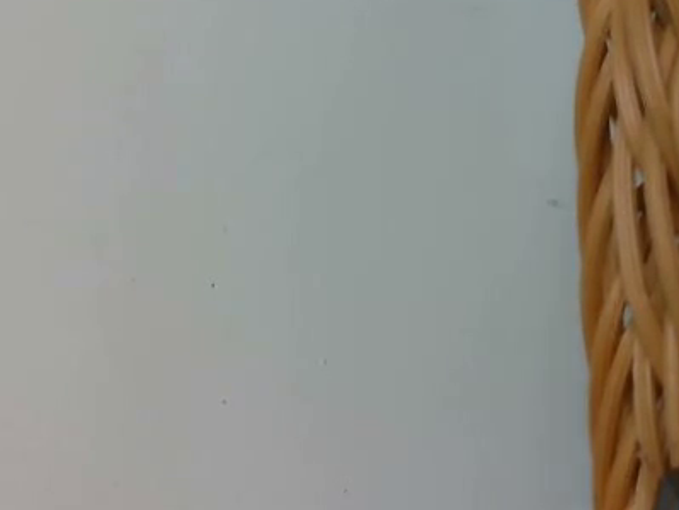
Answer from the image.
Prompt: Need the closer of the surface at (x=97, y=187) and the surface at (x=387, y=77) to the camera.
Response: The closer one is the surface at (x=97, y=187).

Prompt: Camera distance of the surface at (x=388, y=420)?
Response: Close to 0.301 metres.

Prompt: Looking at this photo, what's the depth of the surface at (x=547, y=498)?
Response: Its depth is about 0.321 metres.

